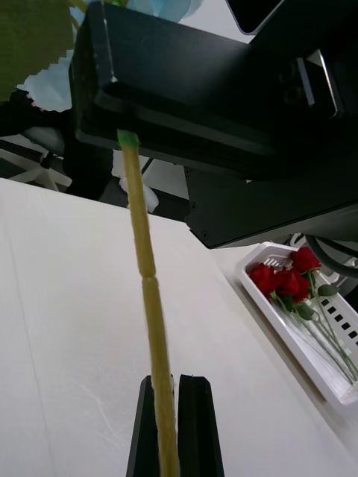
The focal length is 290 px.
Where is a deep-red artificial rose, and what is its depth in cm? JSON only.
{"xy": [265, 279], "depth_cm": 67.2}
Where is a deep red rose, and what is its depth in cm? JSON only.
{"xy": [305, 258], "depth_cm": 76.5}
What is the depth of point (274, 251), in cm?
72.9
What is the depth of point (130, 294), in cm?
45.8
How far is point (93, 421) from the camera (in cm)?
28.8
